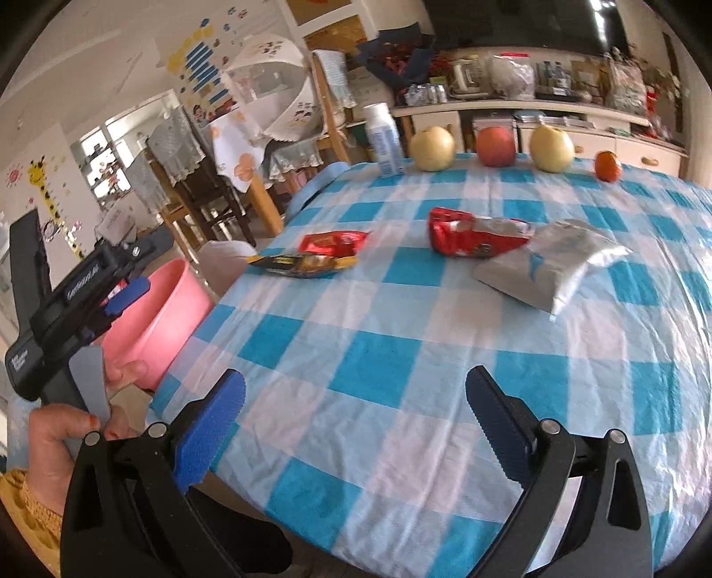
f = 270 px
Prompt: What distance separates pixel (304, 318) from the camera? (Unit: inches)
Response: 10.0 inches

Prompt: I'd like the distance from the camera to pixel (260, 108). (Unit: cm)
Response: 109.2 centimetres

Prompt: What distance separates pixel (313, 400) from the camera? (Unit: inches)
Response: 7.4 inches

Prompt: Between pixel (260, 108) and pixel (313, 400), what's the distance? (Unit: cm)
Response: 144.2 centimetres

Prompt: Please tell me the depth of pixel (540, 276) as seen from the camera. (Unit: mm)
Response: 167 millimetres

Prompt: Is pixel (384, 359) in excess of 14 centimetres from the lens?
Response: Yes

